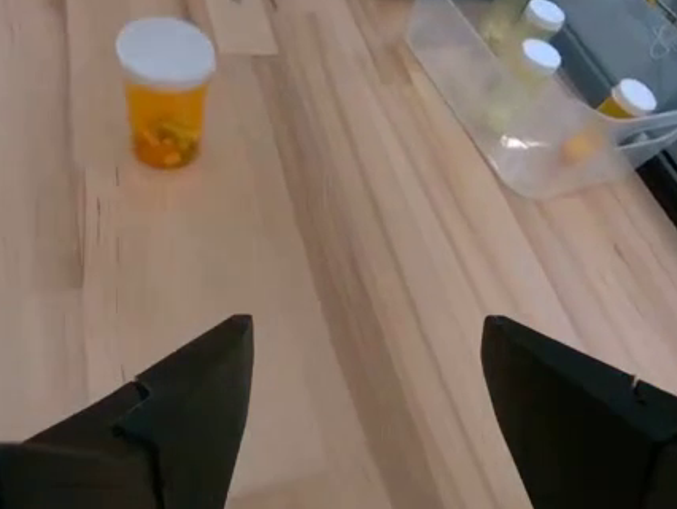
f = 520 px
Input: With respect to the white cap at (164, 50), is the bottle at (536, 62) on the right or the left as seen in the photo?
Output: right
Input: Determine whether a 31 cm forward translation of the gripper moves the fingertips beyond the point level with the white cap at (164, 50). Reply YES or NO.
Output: YES
